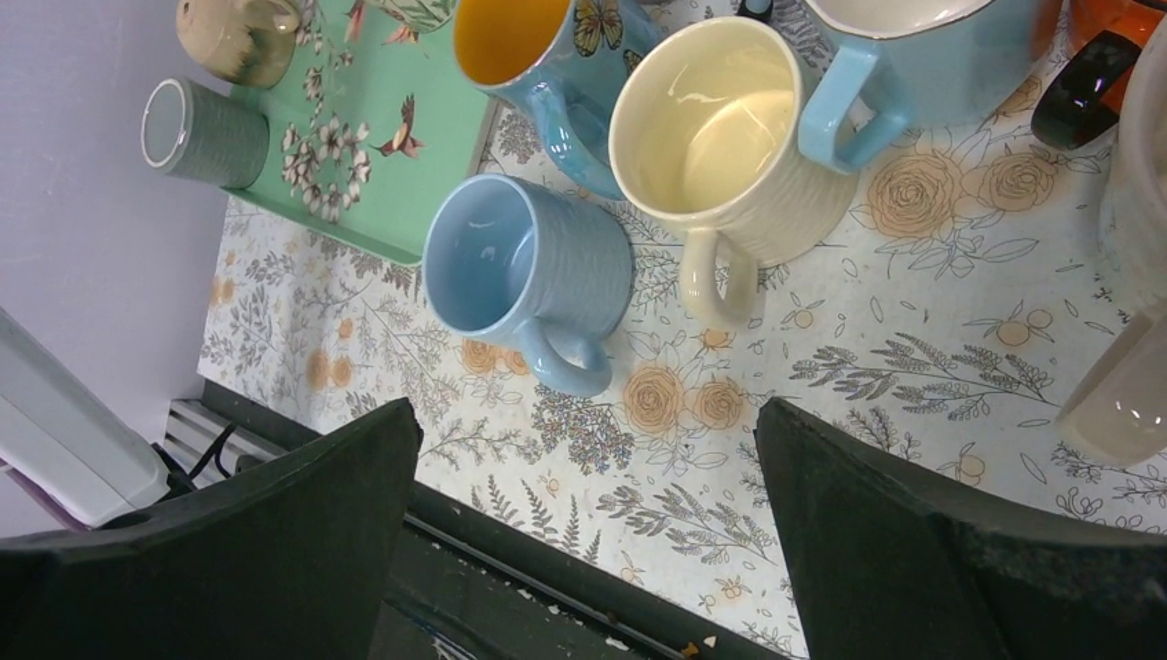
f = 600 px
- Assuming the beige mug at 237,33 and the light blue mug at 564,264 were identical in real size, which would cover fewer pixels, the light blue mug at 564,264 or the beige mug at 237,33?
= the beige mug
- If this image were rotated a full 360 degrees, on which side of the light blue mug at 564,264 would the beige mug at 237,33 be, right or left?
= left
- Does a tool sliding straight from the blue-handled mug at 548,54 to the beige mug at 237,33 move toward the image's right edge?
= no
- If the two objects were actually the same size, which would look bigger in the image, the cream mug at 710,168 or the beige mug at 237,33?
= the cream mug
